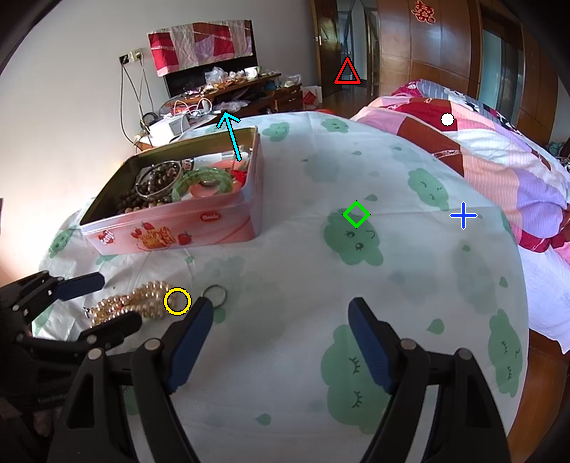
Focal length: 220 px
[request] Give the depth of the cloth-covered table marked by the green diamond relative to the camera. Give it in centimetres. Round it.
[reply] about 18 cm
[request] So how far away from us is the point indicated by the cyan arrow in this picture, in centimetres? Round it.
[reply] about 118 cm
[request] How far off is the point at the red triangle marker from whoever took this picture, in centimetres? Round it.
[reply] about 298 cm
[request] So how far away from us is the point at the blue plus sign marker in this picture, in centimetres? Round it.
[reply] about 16 cm
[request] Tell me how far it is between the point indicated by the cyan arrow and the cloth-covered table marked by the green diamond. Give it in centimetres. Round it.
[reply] about 133 cm
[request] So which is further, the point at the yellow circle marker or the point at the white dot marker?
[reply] the point at the white dot marker
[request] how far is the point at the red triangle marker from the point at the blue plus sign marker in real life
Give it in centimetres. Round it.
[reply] about 439 cm
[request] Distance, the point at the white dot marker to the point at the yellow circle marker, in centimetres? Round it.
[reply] about 83 cm
